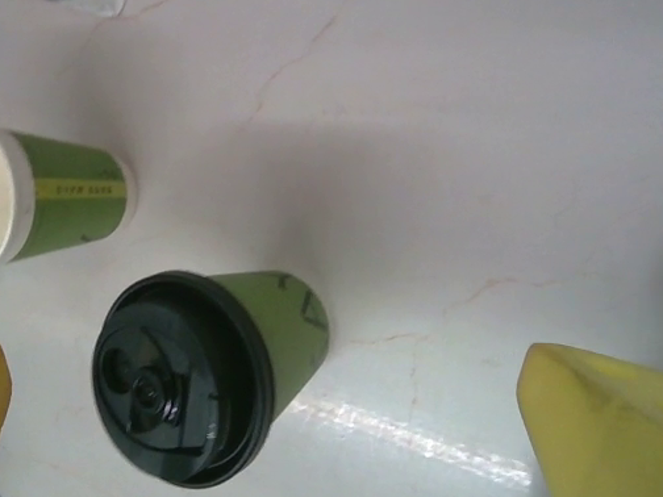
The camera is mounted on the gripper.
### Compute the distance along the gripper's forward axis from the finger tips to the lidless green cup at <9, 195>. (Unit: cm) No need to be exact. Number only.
17

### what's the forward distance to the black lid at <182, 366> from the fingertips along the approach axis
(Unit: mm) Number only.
78

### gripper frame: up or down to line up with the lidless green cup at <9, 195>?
down

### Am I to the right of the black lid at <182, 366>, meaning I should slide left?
Yes.

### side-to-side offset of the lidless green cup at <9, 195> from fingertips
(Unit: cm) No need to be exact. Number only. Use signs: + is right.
-13

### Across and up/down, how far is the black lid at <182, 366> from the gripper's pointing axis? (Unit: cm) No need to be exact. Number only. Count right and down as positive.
-3, 8

